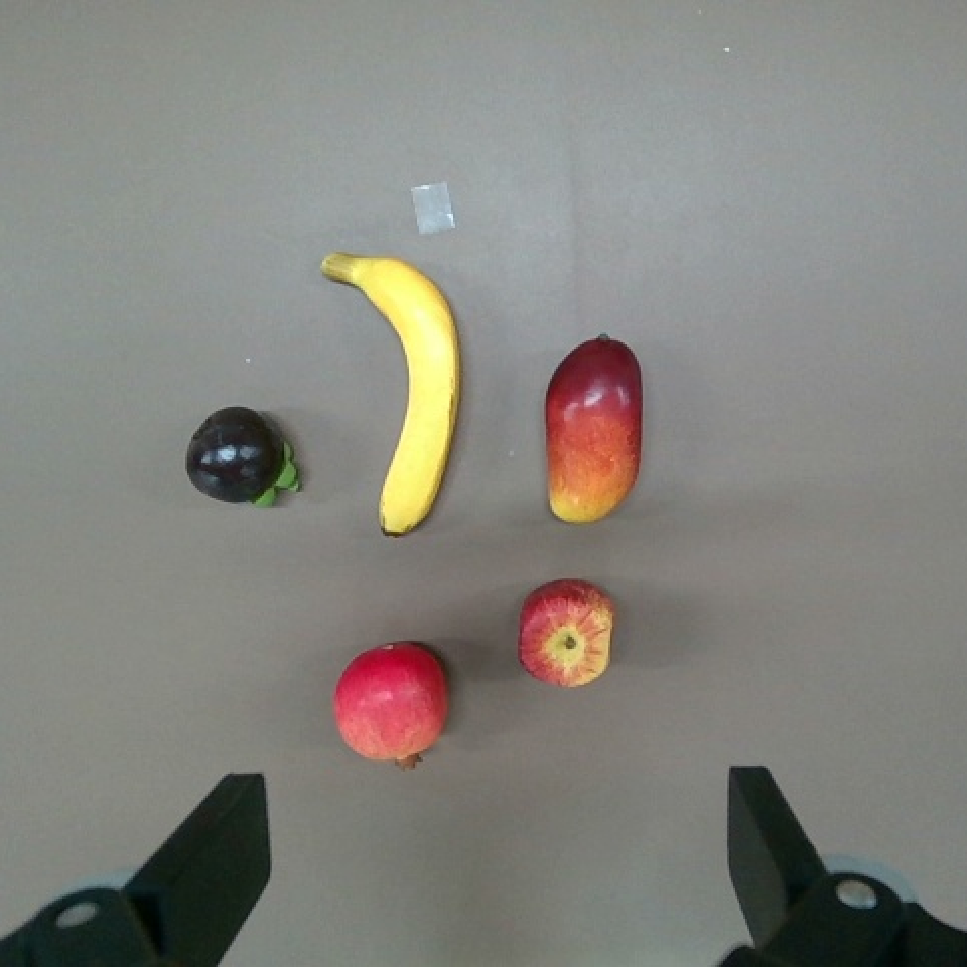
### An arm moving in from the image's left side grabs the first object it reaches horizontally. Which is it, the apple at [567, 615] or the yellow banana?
the yellow banana

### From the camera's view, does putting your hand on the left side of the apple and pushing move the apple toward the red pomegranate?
no

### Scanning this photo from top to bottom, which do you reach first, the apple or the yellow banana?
the yellow banana

